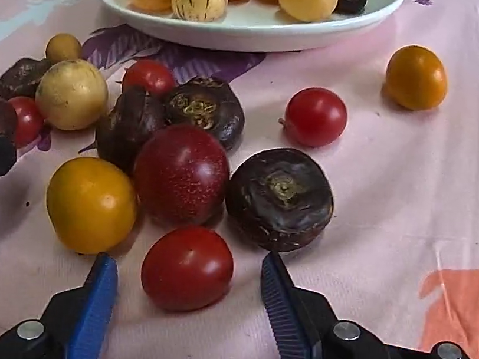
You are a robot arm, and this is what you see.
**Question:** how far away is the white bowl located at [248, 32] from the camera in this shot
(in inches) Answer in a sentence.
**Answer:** The camera is separated from the white bowl located at [248, 32] by 7.4 inches.

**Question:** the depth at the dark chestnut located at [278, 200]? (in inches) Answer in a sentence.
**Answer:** In camera coordinates, the dark chestnut located at [278, 200] has a depth of 5.0 inches.

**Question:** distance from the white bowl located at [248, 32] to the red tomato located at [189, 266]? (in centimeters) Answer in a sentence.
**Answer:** The direct distance between the white bowl located at [248, 32] and the red tomato located at [189, 266] works out to 13.3 centimeters.

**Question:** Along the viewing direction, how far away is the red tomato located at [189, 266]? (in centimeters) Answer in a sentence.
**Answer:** Seen from the camera, the red tomato located at [189, 266] lies at a depth of 11.4 centimeters.

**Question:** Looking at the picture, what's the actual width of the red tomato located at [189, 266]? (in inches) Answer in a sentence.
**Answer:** Measured across, the red tomato located at [189, 266] comes to 1.3 inches.

